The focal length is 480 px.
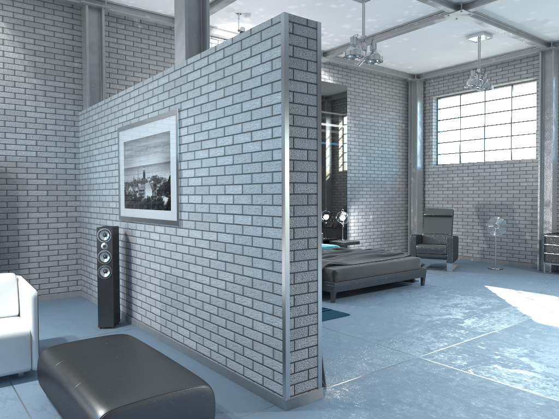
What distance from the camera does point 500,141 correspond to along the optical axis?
31.6ft

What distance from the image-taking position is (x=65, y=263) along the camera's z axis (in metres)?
6.49

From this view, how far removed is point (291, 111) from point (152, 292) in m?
2.55

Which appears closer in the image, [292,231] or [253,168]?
[292,231]

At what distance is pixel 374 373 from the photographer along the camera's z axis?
369 cm

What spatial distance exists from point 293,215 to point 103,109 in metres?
3.66

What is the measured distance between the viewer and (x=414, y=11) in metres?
6.97

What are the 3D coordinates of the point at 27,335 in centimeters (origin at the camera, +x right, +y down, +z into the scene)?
(-187, 94, 359)

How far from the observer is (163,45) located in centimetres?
728

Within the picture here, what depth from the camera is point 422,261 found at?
9937 mm

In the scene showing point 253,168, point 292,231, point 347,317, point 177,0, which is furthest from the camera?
point 347,317

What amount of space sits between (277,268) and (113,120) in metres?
3.31

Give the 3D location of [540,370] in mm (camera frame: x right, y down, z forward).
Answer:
(2019, 1247, 3741)

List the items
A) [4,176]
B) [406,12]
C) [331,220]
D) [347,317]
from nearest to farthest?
[347,317], [4,176], [406,12], [331,220]

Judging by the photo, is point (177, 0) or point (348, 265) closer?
point (177, 0)

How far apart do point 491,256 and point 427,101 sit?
3.63m

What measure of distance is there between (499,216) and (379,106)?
3294mm

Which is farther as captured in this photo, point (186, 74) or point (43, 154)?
point (43, 154)

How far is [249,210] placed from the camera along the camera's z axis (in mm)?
3352

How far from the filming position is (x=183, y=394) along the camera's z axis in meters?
2.59

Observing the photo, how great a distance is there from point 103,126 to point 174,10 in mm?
2054

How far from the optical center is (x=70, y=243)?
653 centimetres

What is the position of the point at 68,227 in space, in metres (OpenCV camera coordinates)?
(-2.84, 0.25, 6.51)
